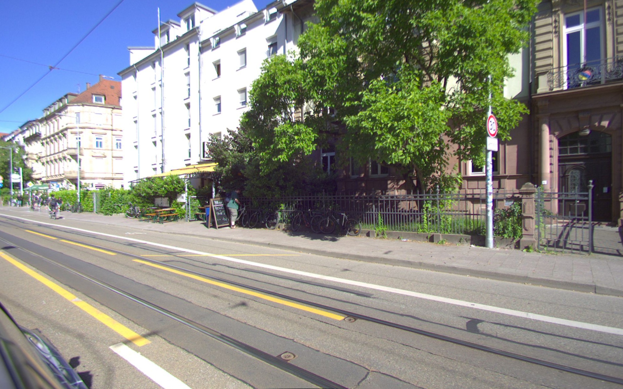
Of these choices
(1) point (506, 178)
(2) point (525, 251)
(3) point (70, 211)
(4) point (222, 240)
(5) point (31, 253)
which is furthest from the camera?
(3) point (70, 211)

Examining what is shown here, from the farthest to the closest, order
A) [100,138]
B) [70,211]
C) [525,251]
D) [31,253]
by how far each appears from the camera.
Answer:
[100,138] → [70,211] → [31,253] → [525,251]

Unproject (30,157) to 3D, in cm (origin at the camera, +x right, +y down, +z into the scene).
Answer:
(-5503, -697, 6453)

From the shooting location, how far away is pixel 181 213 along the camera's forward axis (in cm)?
1867

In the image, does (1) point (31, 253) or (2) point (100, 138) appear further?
(2) point (100, 138)

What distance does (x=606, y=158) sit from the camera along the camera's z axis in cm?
1190

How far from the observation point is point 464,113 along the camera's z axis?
30.6ft

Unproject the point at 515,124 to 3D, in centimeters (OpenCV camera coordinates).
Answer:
(574, -183, 892)

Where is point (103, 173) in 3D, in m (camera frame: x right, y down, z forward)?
(-32.64, -3.16, 51.97)

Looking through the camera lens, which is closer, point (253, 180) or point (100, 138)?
point (253, 180)

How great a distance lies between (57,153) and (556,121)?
6862 cm

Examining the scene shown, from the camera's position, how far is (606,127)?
11.7 m

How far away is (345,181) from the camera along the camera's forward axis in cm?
1664

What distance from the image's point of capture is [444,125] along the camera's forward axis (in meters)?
7.57

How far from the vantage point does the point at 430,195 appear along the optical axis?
11499mm

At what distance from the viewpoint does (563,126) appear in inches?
488

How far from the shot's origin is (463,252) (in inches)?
324

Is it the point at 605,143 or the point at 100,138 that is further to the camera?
the point at 100,138

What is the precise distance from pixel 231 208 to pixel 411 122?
9.53m

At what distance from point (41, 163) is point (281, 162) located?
224 ft

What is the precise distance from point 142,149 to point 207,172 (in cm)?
1935

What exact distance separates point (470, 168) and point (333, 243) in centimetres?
851

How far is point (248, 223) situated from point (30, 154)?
72.4 m
